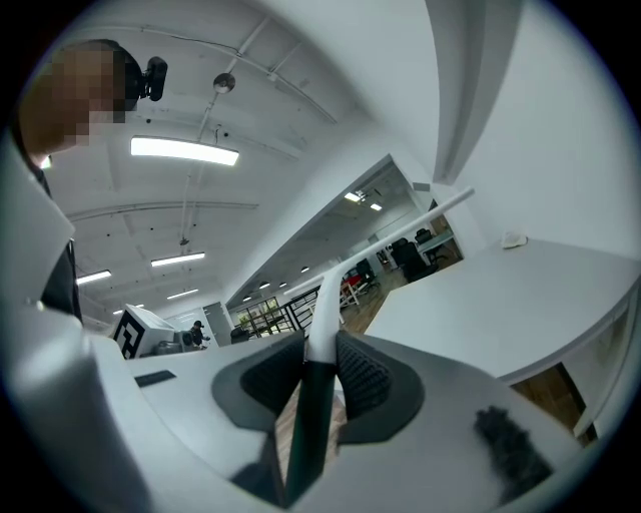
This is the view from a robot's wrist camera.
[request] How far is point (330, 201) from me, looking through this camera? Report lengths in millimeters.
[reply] About 2241 millimeters.
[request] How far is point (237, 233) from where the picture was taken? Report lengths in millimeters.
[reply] About 4092 millimeters.
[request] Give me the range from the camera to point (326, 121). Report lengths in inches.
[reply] About 78.0 inches.
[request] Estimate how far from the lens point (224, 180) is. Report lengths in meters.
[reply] About 2.239 meters.
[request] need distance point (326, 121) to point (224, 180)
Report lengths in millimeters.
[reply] About 1999 millimeters.
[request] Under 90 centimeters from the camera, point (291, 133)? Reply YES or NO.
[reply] NO.
